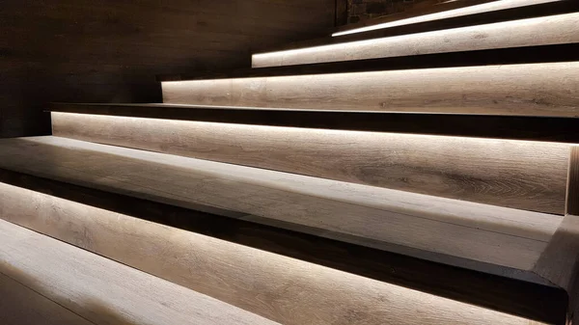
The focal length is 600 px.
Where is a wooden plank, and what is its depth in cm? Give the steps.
Location: (353, 158)
Opposite edges: (52, 120), (565, 181)
Apparent span = √((565 − 52)² + (181 − 120)²) = 517 px
Physical span ≈ 165.0 cm
Distance from the camera = focal length × physical span / apparent span = 600 × 165.0 / 517 = 191.5 cm
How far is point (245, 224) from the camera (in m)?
1.621
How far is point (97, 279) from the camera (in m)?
2.121
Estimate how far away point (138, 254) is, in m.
1.959
